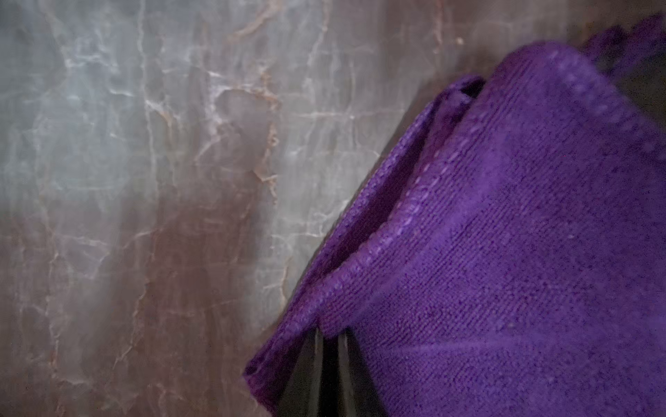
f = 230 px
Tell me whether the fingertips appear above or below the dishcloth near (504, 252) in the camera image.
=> below
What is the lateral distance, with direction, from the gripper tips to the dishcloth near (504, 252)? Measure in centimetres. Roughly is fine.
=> right by 6 centimetres
